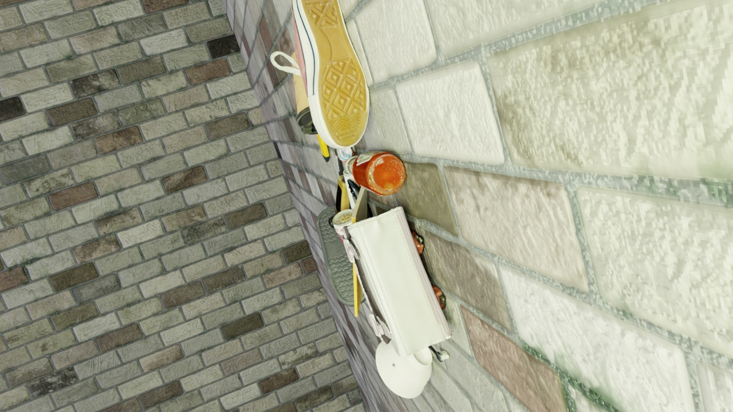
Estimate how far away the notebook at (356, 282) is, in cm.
95.7
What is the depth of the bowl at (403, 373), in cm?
97.2
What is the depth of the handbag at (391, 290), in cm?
78.0
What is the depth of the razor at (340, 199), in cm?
115.0
